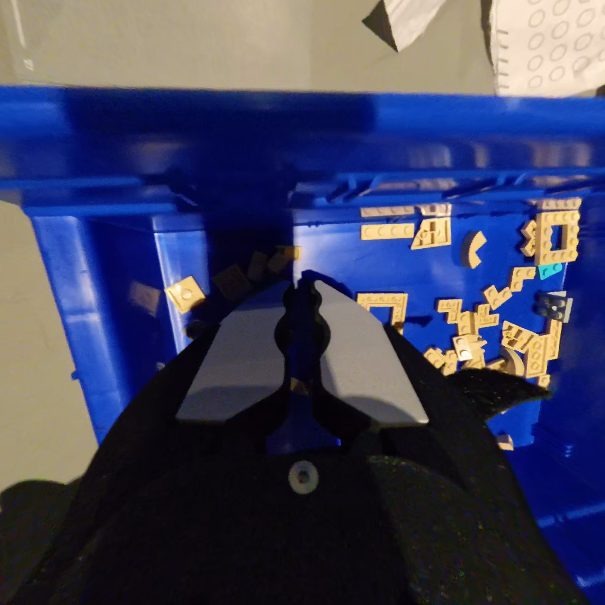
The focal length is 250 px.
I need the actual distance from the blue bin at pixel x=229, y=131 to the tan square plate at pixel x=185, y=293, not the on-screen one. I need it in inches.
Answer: 4.4in
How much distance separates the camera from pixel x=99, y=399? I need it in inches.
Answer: 3.9in
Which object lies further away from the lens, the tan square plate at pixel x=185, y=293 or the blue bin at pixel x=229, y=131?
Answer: The tan square plate
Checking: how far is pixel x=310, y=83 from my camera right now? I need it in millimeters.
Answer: 127mm
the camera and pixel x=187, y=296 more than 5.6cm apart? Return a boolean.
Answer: True
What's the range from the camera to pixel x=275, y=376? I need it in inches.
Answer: 3.0in
